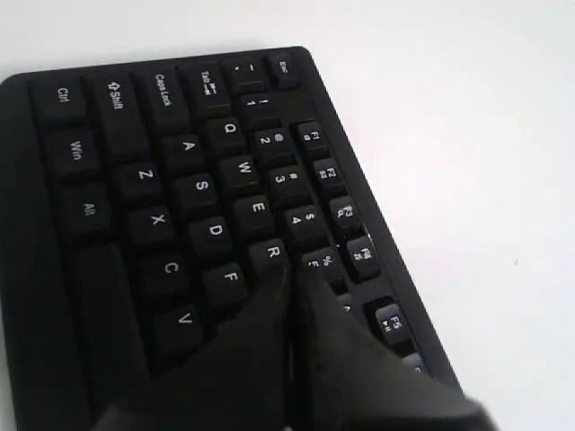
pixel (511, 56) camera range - 30.1 centimeters
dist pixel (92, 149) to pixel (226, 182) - 5.1 centimeters
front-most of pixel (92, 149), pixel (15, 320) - pixel (15, 320)
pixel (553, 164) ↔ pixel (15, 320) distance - 28.7 centimeters
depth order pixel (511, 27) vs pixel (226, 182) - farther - pixel (511, 27)
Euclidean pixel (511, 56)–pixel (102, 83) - 26.1 centimeters
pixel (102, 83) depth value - 17.9 centimeters
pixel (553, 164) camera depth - 27.2 centimeters
